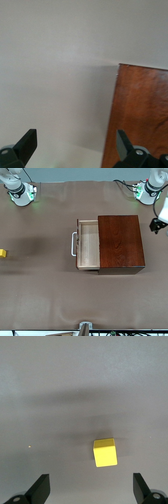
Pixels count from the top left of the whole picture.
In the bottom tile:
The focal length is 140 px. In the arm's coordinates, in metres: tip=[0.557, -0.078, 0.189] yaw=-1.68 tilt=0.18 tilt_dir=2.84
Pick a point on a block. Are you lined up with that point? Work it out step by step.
Block: at (104, 452)
Spot straight below the gripper: (98, 425)
Offset right in the image ≈ 0.015 m
Offset up in the image ≈ -0.049 m
Image right, in the arm's axes = (cos(yaw), sin(yaw)) = (cos(-1.68), sin(-1.68)) = (-0.109, -0.994)
Image up, in the arm's axes = (-sin(yaw), cos(yaw)) = (0.994, -0.109)
Move = offset right × image right + offset up × image up = 0.015 × (-0.109, -0.994) + (-0.049) × (0.994, -0.109) = (-0.050, -0.010) m
New position = tip + move = (0.557, -0.078) + (-0.050, -0.010) = (0.507, -0.088) m
Length of the move = √((-0.050)² + (-0.010)²) = 0.051 m
Lined up (within 0.02 m)? 0.051 ≥ 0.02, so no
